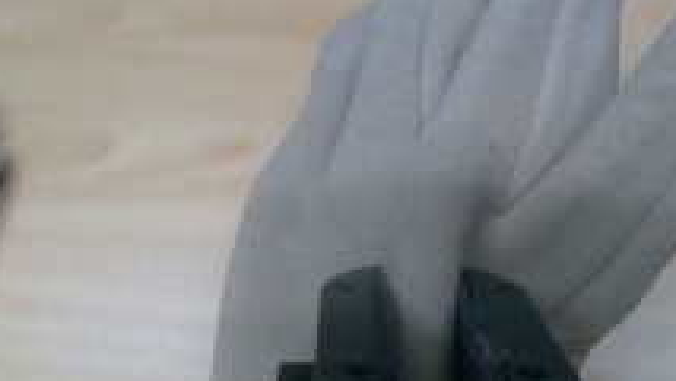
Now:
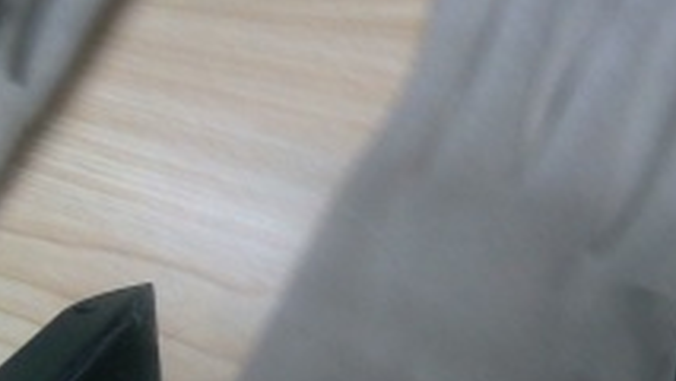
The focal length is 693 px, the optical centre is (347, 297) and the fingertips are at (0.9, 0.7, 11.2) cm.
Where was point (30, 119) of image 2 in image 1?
out of view
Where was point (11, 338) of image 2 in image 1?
out of view
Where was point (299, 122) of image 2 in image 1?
[168, 276]
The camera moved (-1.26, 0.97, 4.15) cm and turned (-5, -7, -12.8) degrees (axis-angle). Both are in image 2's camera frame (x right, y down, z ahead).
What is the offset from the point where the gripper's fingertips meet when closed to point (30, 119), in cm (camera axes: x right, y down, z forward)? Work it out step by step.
Match in image 1: out of view, so can't triangulate
Depth by eye ≈ 17.4 cm
Right of the camera = (x − centre x) × depth / focal length = (30 − 347) × 17.4 / 693 = -8.0 cm
Down from the camera = (y − centre y) × depth / focal length = (119 − 297) × 17.4 / 693 = -4.5 cm
From the fingertips = (right, down, depth) − fingertips = (-8.0, -4.5, 17.4) − (0.9, 0.7, 11.2) = (-8.9, -5.2, 6.2) cm
Is that point where the fingertips would close? no
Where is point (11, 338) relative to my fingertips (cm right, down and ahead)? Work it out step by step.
Match in image 1: out of view, so can't triangulate
Depth by eye ≈ 15.5 cm
Right of the camera = (x − centre x) × depth / focal length = (11 − 347) × 15.5 / 693 = -7.5 cm
Down from the camera = (y − centre y) × depth / focal length = (338 − 297) × 15.5 / 693 = 0.9 cm
From the fingertips = (right, down, depth) − fingertips = (-7.5, 0.9, 15.5) − (0.9, 0.7, 11.2) = (-8.4, 0.2, 4.3) cm
Is that point where the fingertips would close? no
